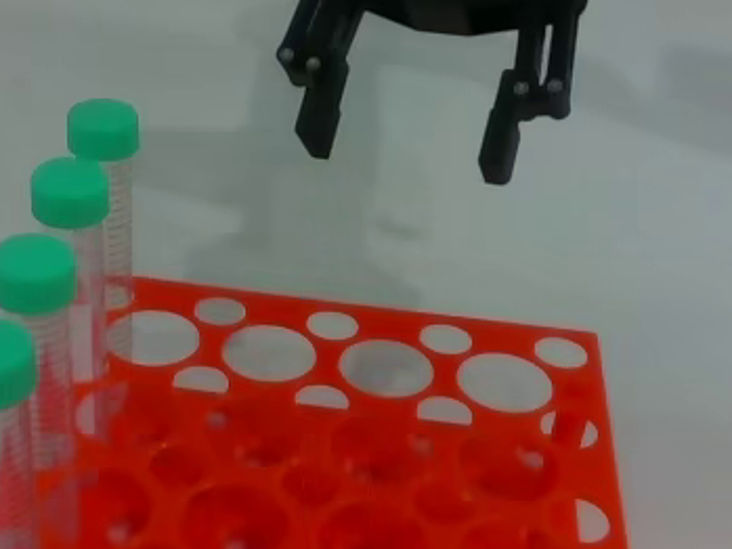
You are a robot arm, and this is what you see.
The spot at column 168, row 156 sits 22.7 inches from the camera.
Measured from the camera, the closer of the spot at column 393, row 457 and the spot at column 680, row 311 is the spot at column 393, row 457.
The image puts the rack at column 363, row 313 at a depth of 16.1 inches.
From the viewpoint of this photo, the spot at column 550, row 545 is 13.4 inches away.
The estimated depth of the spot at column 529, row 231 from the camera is 22.0 inches.
